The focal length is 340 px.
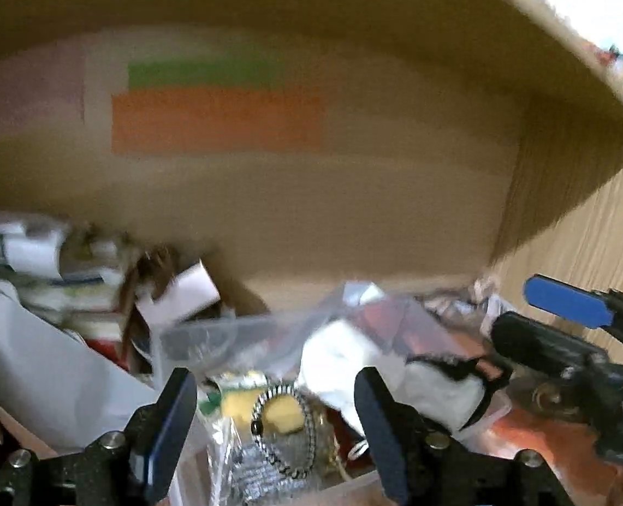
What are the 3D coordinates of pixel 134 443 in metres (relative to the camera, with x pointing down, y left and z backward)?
(0.047, 0.044, -0.066)

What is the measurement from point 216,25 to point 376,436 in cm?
32.2

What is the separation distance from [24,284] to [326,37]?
0.34m

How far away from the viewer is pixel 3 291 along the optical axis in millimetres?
156

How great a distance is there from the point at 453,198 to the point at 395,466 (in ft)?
1.35

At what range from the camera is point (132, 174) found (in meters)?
0.28

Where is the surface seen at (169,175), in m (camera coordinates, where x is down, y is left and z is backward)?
(-0.077, 0.133, -0.295)

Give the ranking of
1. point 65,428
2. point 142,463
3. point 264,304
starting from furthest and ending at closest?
point 264,304 > point 65,428 > point 142,463

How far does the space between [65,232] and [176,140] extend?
5.44 inches

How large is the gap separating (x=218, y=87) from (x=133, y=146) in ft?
0.31

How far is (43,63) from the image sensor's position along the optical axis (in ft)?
0.65

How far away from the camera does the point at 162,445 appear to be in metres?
0.07

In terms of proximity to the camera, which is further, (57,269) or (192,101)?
(192,101)

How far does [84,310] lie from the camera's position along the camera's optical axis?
0.20 meters

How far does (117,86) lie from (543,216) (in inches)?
20.74

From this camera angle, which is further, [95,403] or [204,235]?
[204,235]

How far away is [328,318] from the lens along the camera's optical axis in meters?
0.30

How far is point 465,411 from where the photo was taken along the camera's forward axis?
0.23m

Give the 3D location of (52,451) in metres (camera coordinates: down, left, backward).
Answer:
(0.122, 0.163, -0.137)

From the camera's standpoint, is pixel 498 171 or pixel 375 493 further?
pixel 498 171

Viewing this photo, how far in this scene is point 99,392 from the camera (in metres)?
0.21

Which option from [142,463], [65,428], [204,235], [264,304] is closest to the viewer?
[142,463]

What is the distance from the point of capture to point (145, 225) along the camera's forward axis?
1.004ft
